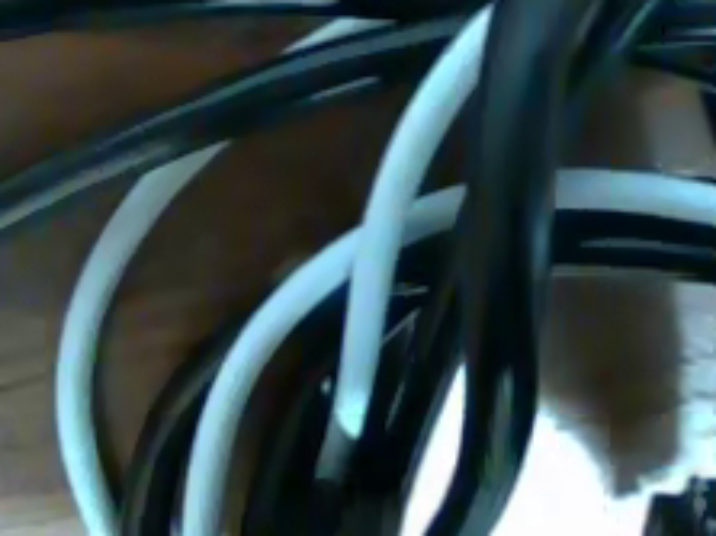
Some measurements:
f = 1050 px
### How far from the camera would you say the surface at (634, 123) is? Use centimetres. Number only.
8.5

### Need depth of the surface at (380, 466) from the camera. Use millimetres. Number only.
87

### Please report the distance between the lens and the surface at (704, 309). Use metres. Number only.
0.094

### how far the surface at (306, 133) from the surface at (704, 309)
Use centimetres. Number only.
4.0

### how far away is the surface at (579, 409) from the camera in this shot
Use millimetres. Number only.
98

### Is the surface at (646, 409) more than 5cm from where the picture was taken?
yes

